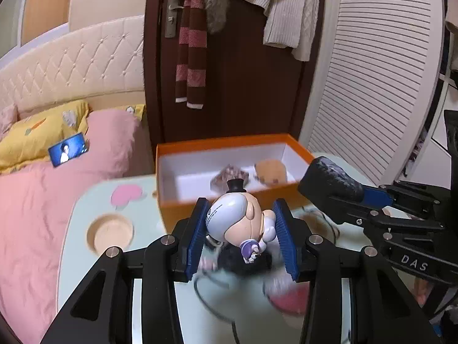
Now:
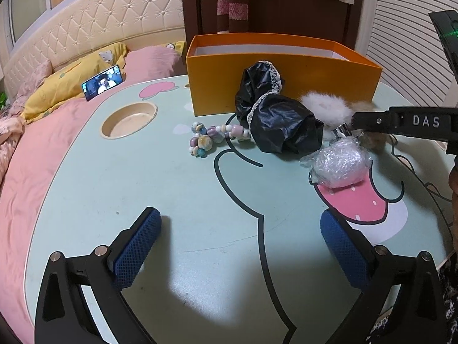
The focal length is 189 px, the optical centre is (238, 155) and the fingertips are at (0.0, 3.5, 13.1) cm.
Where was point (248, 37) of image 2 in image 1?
[210, 143]
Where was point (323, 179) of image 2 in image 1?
[273, 294]
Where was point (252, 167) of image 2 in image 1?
[221, 288]
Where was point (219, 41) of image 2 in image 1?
[183, 148]
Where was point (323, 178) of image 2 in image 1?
[272, 294]
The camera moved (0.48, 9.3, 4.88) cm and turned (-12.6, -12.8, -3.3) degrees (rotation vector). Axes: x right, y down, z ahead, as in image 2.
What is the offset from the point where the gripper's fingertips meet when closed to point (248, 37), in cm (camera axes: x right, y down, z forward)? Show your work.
In image 1: (210, 143)
Lens distortion: too large to triangulate
Depth ≈ 25.0 cm
Right of the camera ≈ 1.5 cm
Down from the camera ≈ -18.0 cm
Offset = (right, down, depth) − fingertips = (1.5, -18.0, 25.0) − (0.0, 3.5, 13.1) = (1.5, -21.5, 11.9) cm
Would the fingertips close on that exact spot? no
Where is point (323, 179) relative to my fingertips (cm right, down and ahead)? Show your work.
In image 1: (273, 294)
Lens distortion: too large to triangulate
Depth ≈ 12.2 cm
Right of the camera ≈ 5.9 cm
Down from the camera ≈ 1.7 cm
Offset = (right, down, depth) − fingertips = (5.9, 1.7, 12.2) − (0.0, 3.5, 13.1) = (5.9, -1.8, -0.9) cm
Would the fingertips close on that exact spot? no
